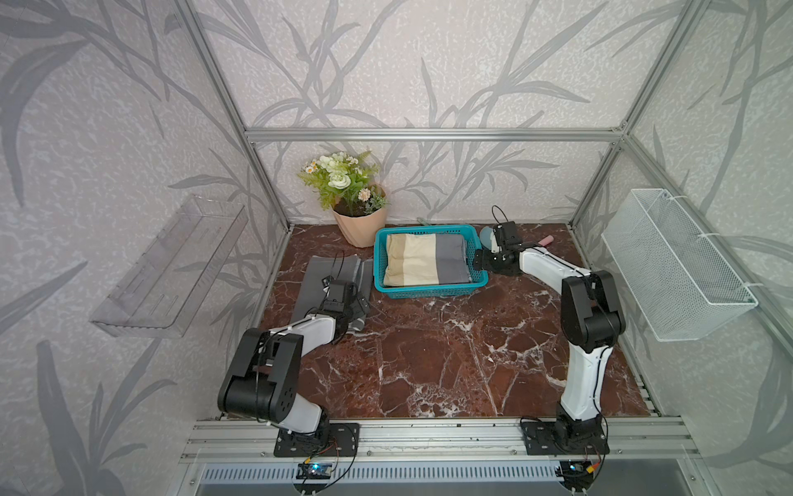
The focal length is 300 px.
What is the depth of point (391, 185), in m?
1.143
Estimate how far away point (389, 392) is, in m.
0.827
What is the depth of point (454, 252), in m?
1.047
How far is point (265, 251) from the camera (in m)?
1.137
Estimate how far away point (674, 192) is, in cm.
77.4
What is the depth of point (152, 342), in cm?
66.0
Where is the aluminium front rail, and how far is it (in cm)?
(206, 442), 76.1 cm
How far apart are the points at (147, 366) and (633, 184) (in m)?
1.371
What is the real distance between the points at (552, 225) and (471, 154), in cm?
47.3
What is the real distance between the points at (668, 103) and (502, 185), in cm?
50.7
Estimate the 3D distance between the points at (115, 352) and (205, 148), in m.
0.528
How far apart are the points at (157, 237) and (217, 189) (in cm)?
25.4
